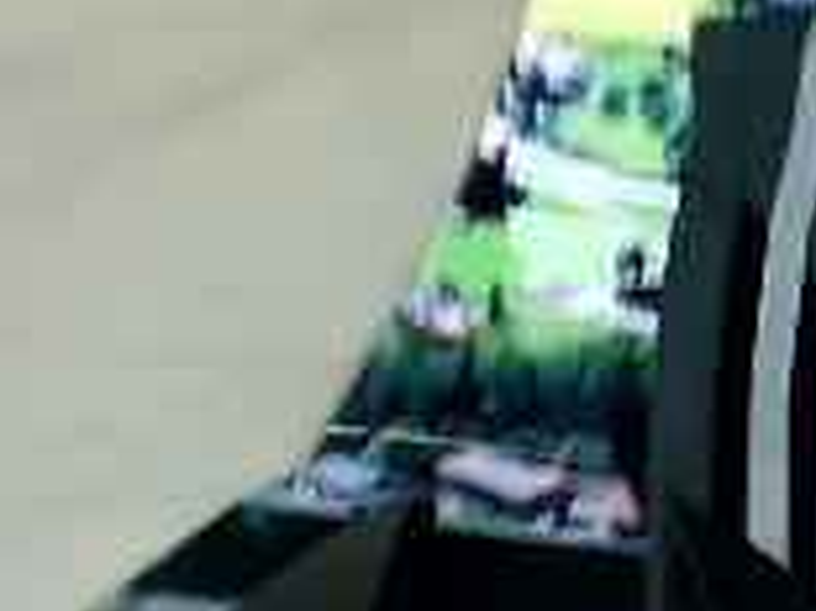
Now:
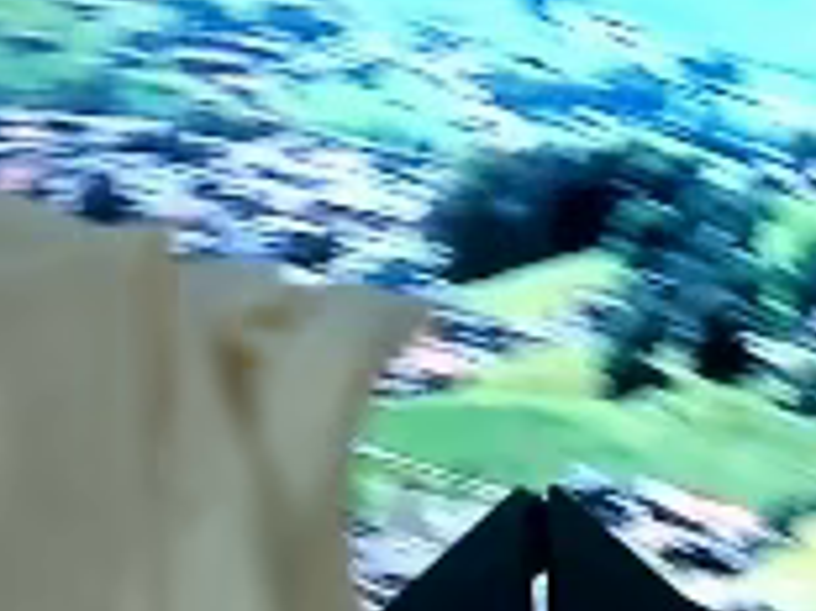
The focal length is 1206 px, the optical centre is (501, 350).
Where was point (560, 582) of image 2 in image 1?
on the gripper
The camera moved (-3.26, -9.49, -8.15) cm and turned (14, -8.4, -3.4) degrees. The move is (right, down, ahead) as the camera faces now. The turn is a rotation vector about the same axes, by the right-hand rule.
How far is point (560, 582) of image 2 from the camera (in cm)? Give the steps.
Same point in image 1: it moves with the camera, so can't triangulate
Depth by eye ≈ 13.5 cm
